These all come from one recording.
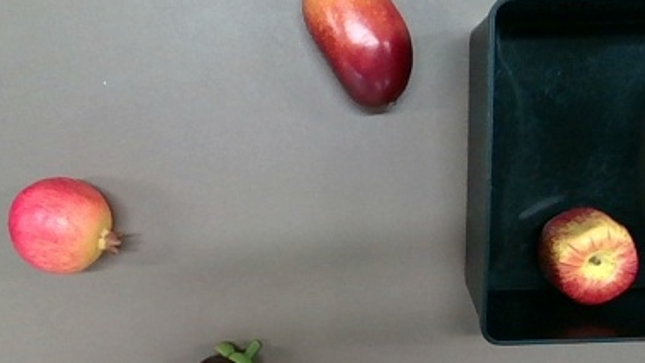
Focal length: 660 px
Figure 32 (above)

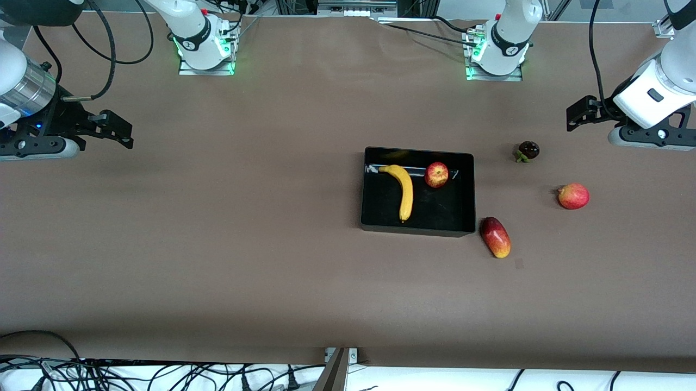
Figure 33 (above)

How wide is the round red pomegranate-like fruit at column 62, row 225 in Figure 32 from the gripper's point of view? roughly 7.8 centimeters
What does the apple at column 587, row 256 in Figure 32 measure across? Approximately 7.7 centimeters.
